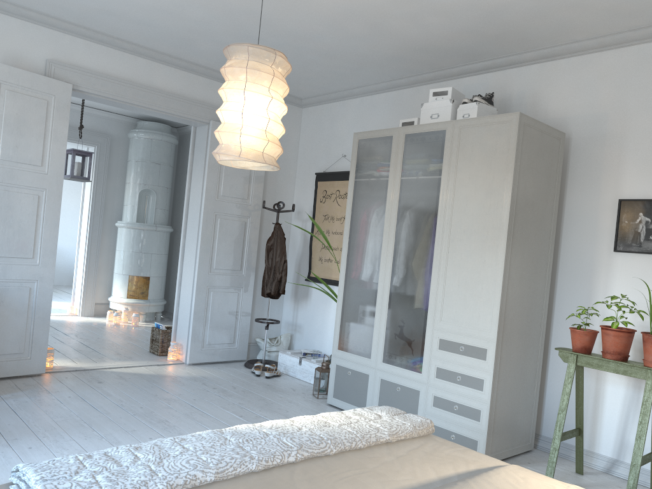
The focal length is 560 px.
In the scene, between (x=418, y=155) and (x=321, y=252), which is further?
(x=418, y=155)

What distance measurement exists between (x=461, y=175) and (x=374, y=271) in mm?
3060

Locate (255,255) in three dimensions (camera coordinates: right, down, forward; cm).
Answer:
(-72, 1, 581)

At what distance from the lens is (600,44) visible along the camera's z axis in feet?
12.4

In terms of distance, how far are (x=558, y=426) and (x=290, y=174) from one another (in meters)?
3.84

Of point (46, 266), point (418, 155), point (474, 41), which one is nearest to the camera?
point (474, 41)

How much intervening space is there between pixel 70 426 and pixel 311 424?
2143 mm

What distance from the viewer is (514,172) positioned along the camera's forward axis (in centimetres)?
343

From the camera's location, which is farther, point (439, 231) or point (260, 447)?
point (439, 231)

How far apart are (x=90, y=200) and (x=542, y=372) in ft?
20.4

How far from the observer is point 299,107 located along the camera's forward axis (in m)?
6.15

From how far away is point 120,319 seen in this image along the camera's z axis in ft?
25.1

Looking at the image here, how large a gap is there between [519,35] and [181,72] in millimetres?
2981

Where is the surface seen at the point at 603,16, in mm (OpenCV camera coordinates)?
(1706, -1461, 3465)

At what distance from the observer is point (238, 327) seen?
573cm

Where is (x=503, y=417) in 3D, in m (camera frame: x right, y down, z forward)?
(1.12, 1.03, 3.56)

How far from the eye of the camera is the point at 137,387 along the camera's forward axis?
14.7 ft

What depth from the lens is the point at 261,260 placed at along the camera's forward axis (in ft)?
19.6

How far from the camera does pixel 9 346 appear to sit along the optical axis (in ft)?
14.1

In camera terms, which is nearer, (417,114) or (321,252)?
(417,114)

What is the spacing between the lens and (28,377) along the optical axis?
14.6 feet

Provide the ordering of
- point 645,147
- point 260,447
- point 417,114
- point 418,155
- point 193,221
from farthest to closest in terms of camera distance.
point 418,155, point 193,221, point 417,114, point 645,147, point 260,447

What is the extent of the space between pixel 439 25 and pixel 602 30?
1036 mm
